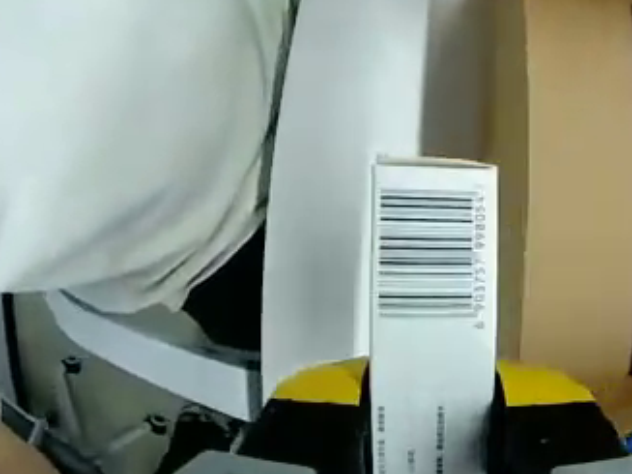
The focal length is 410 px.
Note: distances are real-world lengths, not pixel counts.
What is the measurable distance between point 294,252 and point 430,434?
170mm

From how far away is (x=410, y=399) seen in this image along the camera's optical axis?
8.1cm

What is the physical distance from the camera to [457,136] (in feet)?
0.743

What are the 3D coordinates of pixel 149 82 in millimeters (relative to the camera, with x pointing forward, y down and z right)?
(232, -92, -111)

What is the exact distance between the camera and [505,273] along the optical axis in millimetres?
163

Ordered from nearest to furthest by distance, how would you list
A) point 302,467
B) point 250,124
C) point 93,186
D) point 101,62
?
1. point 302,467
2. point 101,62
3. point 93,186
4. point 250,124

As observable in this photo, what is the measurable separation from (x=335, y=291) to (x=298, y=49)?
151 mm

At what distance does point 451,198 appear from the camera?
8.2 centimetres

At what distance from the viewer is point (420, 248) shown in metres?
0.082

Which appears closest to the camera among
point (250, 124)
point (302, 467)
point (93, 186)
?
point (302, 467)

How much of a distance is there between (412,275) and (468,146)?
0.171 meters

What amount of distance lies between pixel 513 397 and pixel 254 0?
327mm

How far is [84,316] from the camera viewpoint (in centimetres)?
37.7

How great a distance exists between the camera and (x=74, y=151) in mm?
211

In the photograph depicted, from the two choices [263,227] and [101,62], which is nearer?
[101,62]

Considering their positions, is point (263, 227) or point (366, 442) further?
point (263, 227)

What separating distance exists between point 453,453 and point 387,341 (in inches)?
1.22

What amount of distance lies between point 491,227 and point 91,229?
0.824 ft

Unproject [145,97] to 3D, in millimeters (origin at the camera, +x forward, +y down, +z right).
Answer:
(233, -82, -113)

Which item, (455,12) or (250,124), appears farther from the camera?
(250,124)

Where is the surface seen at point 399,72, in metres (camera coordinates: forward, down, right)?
(0.230, -0.100, 0.048)

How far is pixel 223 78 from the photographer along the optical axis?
26.3cm

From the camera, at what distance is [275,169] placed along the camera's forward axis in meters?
0.243
